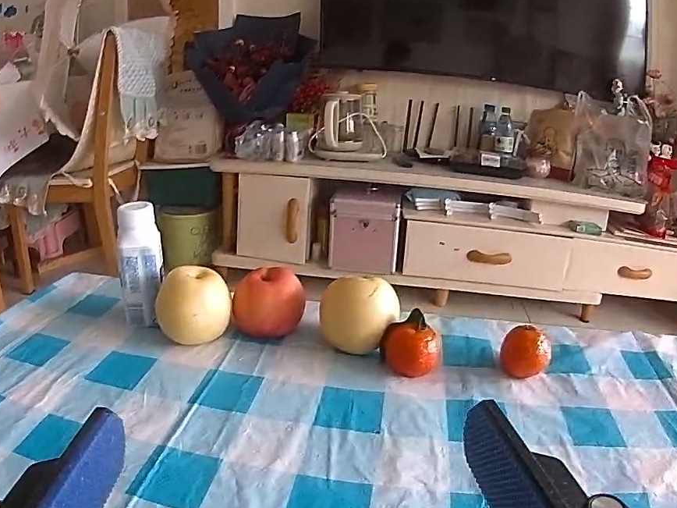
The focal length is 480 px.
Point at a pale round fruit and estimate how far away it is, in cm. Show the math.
Pixel: (193, 298)
Edges: (193, 265), (193, 345)
Apparent size = 345 - 265 = 80 px
True size ≈ 8.1 cm
Distance from the camera = focal length · true size / apparent size = 480 · 8.1 / 80 = 48.6 cm
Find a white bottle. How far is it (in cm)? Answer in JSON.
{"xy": [137, 225], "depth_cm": 47.5}
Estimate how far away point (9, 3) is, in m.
1.77
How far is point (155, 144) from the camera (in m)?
1.68
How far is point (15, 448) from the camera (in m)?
0.32
